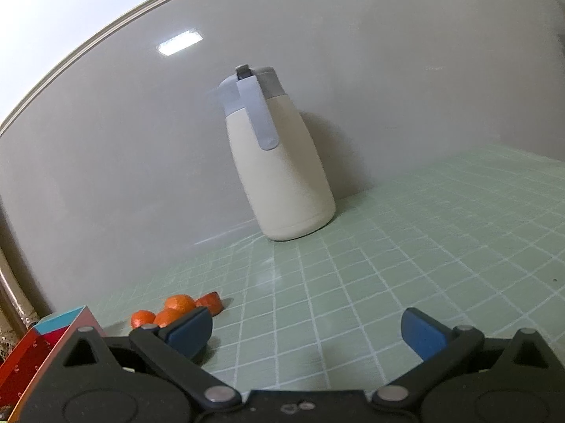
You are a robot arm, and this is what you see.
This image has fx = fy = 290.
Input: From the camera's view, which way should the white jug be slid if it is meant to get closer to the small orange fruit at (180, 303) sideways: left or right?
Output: left
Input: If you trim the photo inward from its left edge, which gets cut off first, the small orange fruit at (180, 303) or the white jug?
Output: the small orange fruit
